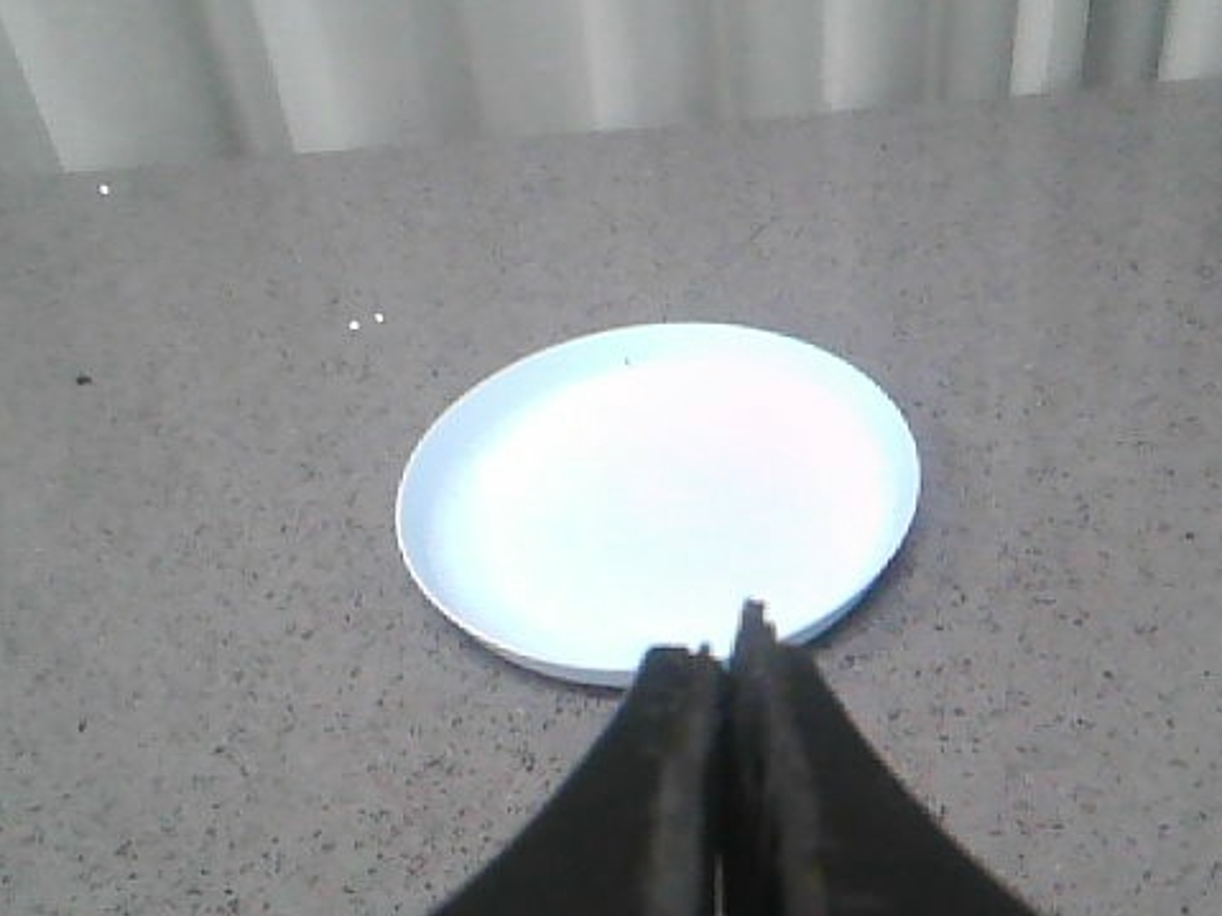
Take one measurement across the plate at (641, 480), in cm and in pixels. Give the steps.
Physical span ~ 18.4 cm
Edge pixels: (403, 558), (911, 436)
Span in pixels = sqrt((911 - 403)**2 + (558 - 436)**2) = 522 px
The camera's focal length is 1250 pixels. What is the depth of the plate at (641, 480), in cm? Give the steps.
Depth = focal length * physical span / span in pixels = 1250 * 18.4 / 522 = 44.1 cm
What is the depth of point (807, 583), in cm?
42.3
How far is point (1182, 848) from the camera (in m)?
0.34
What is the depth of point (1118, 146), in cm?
65.4
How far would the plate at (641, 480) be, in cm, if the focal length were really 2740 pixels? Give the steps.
Depth = focal length * physical span / span in pixels = 2740 * 18.4 / 522 = 96.6 cm
